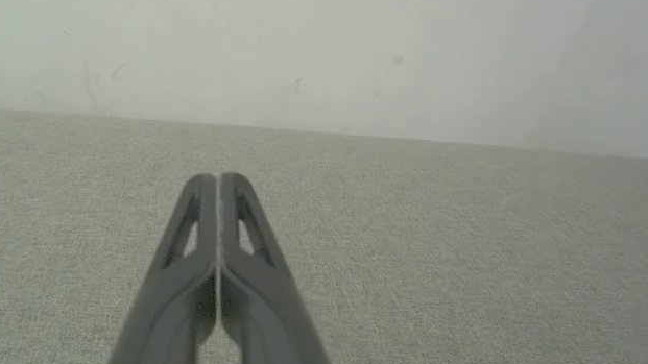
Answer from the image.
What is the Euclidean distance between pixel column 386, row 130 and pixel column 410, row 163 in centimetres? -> Best guess: 24.1 cm.
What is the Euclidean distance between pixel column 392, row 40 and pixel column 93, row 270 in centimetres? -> Best guess: 47.8 cm.
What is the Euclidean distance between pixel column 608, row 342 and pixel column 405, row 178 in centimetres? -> Best guess: 18.1 cm.
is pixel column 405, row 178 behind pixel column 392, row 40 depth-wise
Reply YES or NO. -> NO.
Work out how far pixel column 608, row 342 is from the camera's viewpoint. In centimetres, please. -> Its depth is about 31.2 cm.
